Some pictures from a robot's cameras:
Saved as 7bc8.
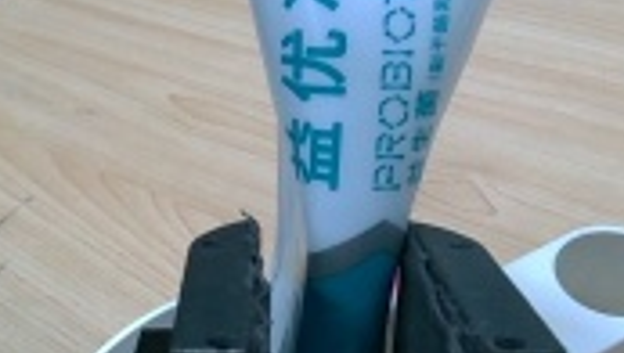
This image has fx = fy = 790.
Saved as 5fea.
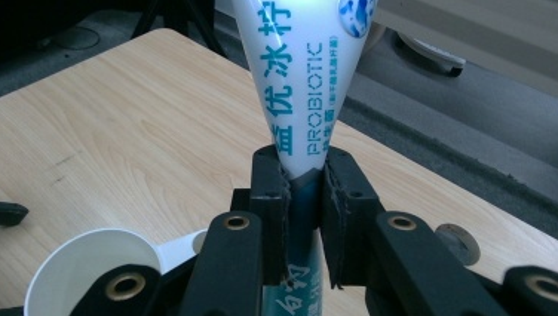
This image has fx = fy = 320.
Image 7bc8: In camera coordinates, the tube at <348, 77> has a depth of 84 millimetres.
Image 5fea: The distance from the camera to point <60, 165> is 345 millimetres.
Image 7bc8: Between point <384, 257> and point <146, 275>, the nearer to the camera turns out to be point <384, 257>.
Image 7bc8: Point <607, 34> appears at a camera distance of 359 millimetres.
